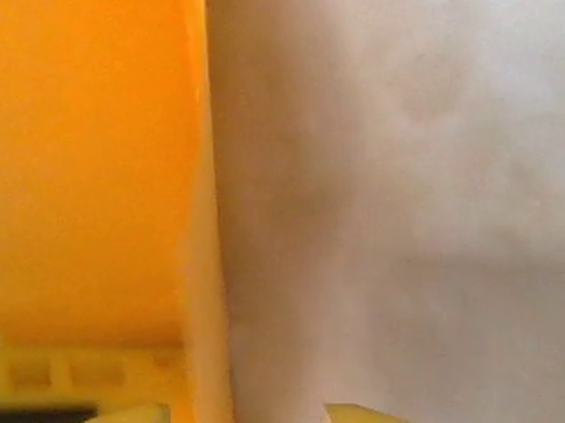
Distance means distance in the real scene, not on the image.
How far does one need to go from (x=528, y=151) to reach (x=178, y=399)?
7.4 cm

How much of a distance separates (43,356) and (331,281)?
0.176 feet

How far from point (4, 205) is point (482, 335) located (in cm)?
7.6

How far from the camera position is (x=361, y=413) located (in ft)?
0.287

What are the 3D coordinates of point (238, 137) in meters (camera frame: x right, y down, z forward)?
(-0.008, -0.013, 0.124)

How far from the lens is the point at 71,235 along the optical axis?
0.382 feet

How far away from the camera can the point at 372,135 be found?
100mm

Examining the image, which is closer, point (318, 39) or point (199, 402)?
point (318, 39)

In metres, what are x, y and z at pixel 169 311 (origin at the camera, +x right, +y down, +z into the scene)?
(-0.021, 0.018, 0.127)

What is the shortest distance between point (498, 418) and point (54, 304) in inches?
2.96

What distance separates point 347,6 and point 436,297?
42mm

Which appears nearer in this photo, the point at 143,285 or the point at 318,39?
the point at 318,39

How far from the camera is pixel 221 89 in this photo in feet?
0.406

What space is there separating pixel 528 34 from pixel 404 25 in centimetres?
1.7

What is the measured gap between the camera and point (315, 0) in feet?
0.329

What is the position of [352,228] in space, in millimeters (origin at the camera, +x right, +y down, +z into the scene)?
(11, 2, 109)

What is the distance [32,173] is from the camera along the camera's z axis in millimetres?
110

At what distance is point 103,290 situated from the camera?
0.403ft

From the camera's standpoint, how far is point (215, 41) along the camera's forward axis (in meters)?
0.121

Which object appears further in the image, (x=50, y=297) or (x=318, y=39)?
(x=50, y=297)

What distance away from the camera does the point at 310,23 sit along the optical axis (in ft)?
0.335
